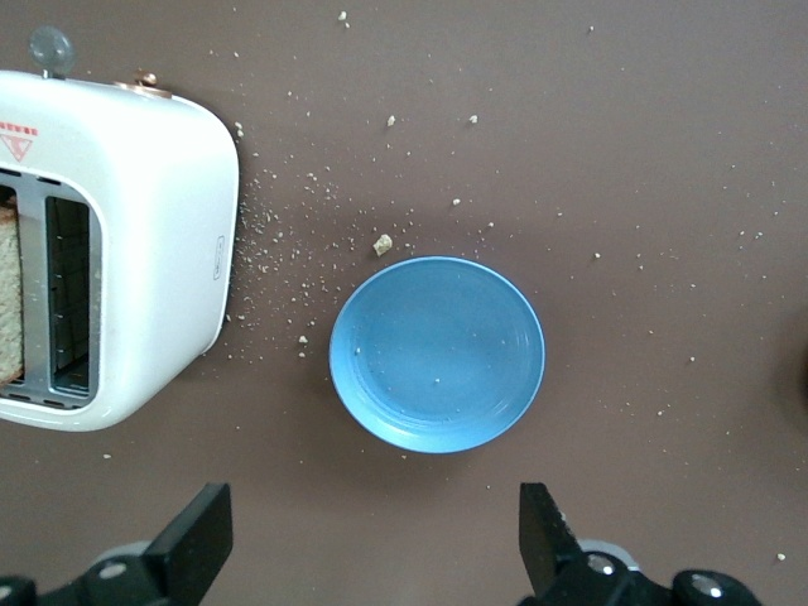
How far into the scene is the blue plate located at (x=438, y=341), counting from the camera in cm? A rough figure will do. 46 centimetres
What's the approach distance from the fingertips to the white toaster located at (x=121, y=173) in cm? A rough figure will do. 12 centimetres
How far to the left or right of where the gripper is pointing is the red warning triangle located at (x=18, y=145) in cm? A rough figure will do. left: 20 centimetres
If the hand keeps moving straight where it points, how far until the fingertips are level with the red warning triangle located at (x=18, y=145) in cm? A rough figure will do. 11 centimetres
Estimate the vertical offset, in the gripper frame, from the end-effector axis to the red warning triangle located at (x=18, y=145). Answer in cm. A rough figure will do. up: 14 centimetres
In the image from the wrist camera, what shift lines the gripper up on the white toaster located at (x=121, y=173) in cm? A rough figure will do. left: 15 centimetres / up: 13 centimetres
